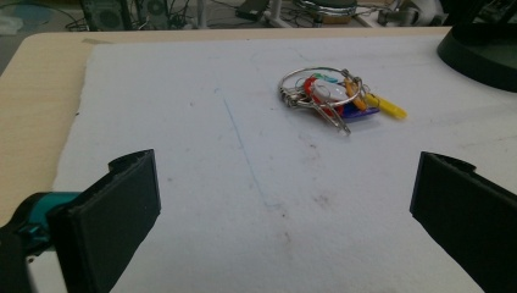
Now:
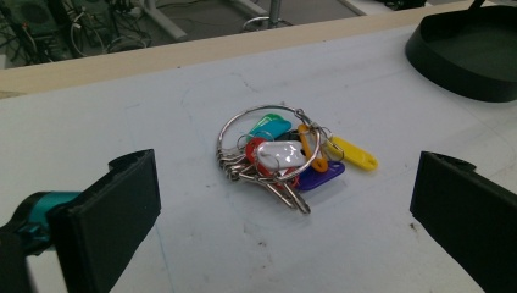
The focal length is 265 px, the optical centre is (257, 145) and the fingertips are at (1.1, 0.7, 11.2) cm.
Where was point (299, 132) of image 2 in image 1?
[344, 82]
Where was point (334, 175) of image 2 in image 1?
[371, 112]
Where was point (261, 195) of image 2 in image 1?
[312, 120]
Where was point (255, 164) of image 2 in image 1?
[310, 94]
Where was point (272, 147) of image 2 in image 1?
[325, 83]
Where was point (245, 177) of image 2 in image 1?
[302, 103]
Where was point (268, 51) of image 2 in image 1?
[319, 37]
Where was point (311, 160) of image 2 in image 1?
[353, 97]
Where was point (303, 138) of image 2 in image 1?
[347, 85]
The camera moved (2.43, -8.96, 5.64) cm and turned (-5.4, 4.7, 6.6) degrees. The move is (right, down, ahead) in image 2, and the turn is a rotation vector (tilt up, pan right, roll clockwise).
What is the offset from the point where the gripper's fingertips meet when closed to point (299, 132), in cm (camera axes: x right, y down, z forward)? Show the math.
In image 1: (344, 82)
Lens distortion: small
Without the rotation = (344, 82) rotated by (5.4, -4.7, -6.6) degrees = (313, 48)
Shift in y = 48 − 132 = -84 px
Pixels from centre = 48 − 145 = -97 px
Depth = (focal length × move down − pixels from centre × move ahead) ÷ shift = (265 × (-8.96) − (-97) × 5.64) ÷ (-84) = (-2374.4 − (-547.08)) ÷ (-84) = -1827.32 ÷ (-84) = 21.8 cm
Right of the camera = (x − centre x) × depth ÷ focal length = (299 − 257) × 21.8 ÷ 265 = 3.5 cm
Down from the camera = (y − centre y) × depth ÷ focal length = (132 − 145) × 21.8 ÷ 265 = -1.1 cm
Offset = (right, down, depth) − fingertips = (3.5, -1.1, 21.8) − (1.1, 0.7, 11.2) = (2.4, -1.8, 10.6) cm
Between the fingers? no
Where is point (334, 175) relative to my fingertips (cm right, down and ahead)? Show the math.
In image 1: (371, 112)
Lens distortion: small
Without the rotation = (371, 112) rotated by (5.4, -4.7, -6.6) degrees = (342, 76)
Shift in y = 76 − 175 = -99 px
Pixels from centre = 76 − 145 = -69 px
Depth = (focal length × move down − pixels from centre × move ahead) ÷ shift = (265 × (-8.96) − (-69) × 5.64) ÷ (-99) = (-2374.4 − (-389.16)) ÷ (-99) = -1985.24 ÷ (-99) = 20.1 cm
Right of the camera = (x − centre x) × depth ÷ focal length = (334 − 257) × 20.1 ÷ 265 = 5.8 cm
Down from the camera = (y − centre y) × depth ÷ focal length = (175 − 145) × 20.1 ÷ 265 = 2.3 cm
Offset = (right, down, depth) − fingertips = (5.8, 2.3, 20.1) − (1.1, 0.7, 11.2) = (4.7, 1.6, 8.9) cm
Between the fingers? no
